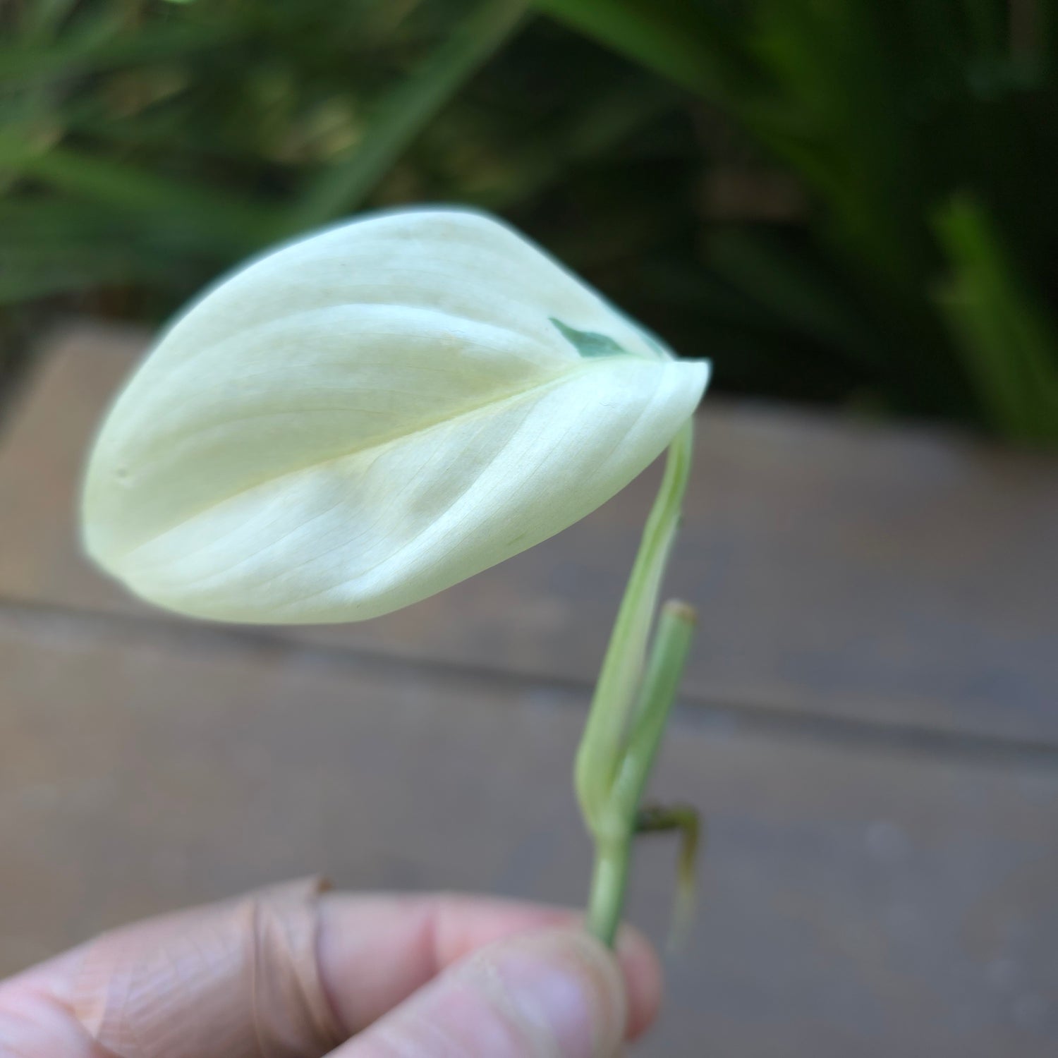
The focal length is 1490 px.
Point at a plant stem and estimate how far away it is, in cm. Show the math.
Position in the image: (634, 700)
Edges: (596, 933), (689, 421)
Apparent span = sqrt((689 - 596)**2 + (933 - 421)**2) = 520 px
Physical span ~ 7.0 cm
Depth = focal length * physical span / apparent span = 1490 * 7.0 / 520 = 20.1 cm
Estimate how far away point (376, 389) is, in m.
0.17
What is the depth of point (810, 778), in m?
0.29
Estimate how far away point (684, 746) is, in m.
0.29
